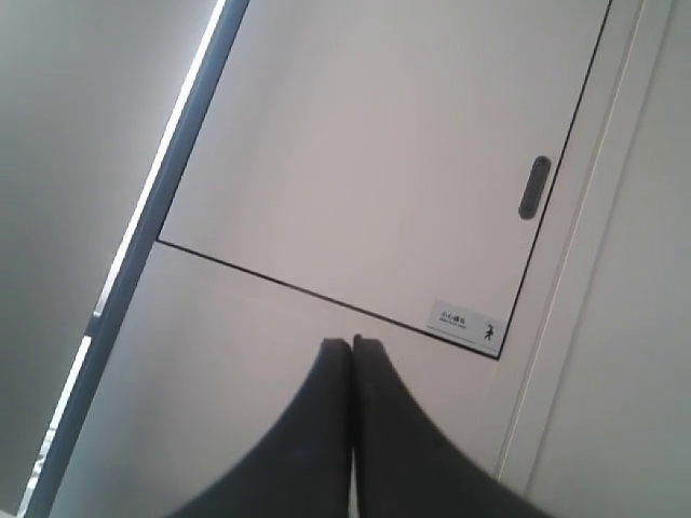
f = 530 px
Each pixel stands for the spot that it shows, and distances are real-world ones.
Input: What is the Euclidean distance between the spot at x=252, y=55 and the spot at x=171, y=467?
Output: Close to 31.6 inches.
Input: What is the Euclidean distance between the spot at x=524, y=87 and the spot at x=476, y=355?
Output: Close to 20.1 inches.
Input: What is the Euclidean distance between the spot at x=293, y=422 and the spot at x=568, y=214?
Output: Close to 39.3 inches.
Input: Please tell me the depth of the spot at x=476, y=355 as seen from the camera.
Output: Estimated at 38.2 inches.
